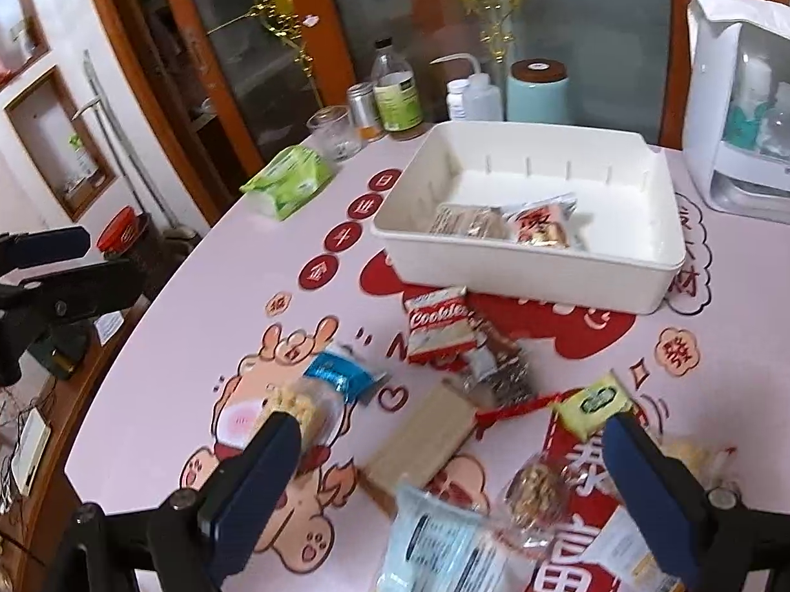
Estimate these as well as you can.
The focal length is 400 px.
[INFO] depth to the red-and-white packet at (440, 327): 15 inches.
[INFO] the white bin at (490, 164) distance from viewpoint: 22 inches.
